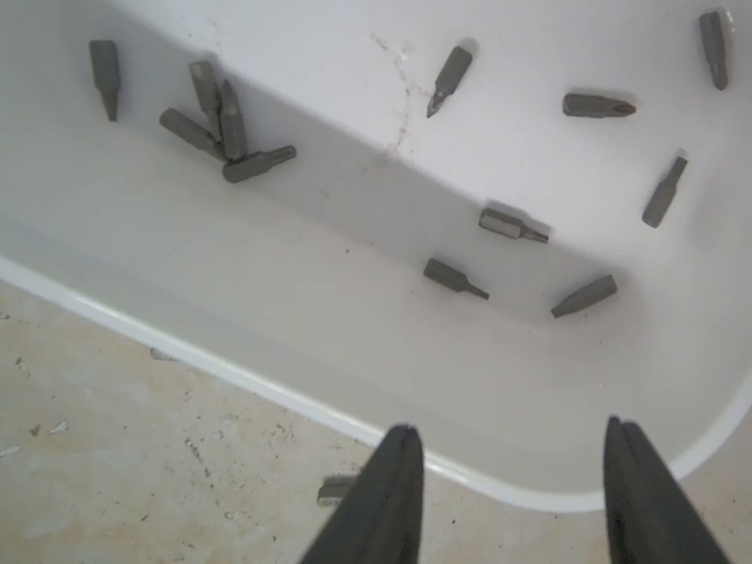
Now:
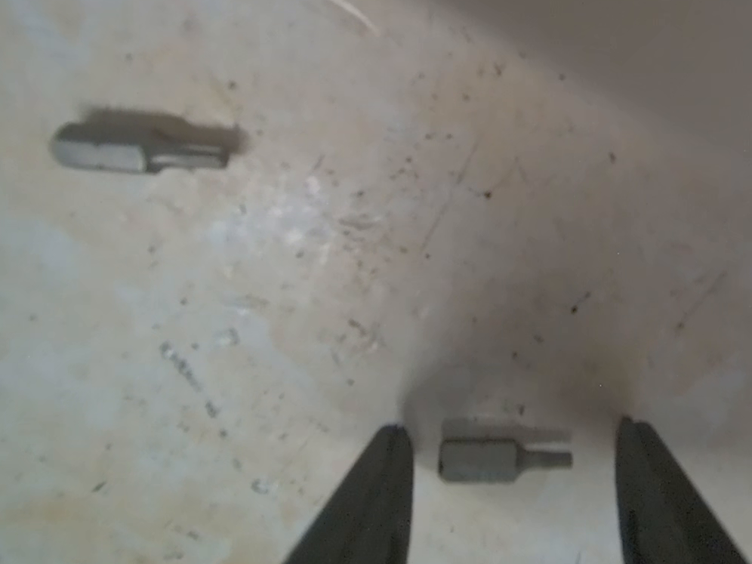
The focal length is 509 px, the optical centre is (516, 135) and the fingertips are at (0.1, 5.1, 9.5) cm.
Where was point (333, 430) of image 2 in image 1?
[268, 482]
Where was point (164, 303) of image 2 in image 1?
[189, 418]
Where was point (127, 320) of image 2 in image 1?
[170, 427]
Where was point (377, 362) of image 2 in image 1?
[290, 445]
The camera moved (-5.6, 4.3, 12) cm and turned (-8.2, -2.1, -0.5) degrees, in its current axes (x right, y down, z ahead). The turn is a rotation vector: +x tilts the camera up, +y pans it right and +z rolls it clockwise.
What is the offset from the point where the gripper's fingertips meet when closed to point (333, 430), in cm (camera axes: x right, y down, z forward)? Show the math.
Same point in image 1: (268, 482)
Lens distortion: small, but non-square pixels can throw off triangulation
Estimated depth ~ 9.7 cm
Right of the camera ~ -3.5 cm
Down from the camera ~ 5.2 cm
Offset = (right, down, depth) - fingertips = (-3.5, 5.2, 9.7) - (0.1, 5.1, 9.5) = (-3.6, 0.1, 0.2) cm
Is that point where the fingertips would close? maybe
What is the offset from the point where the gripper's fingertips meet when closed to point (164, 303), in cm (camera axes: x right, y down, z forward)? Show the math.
Same point in image 1: (189, 418)
Lens distortion: small, but non-square pixels can throw off triangulation
Estimated depth ~ 9.1 cm
Right of the camera ~ -6.3 cm
Down from the camera ~ 2.8 cm
Offset = (right, down, depth) - fingertips = (-6.3, 2.8, 9.1) - (0.1, 5.1, 9.5) = (-6.4, -2.3, -0.4) cm
Is that point where the fingertips would close? no
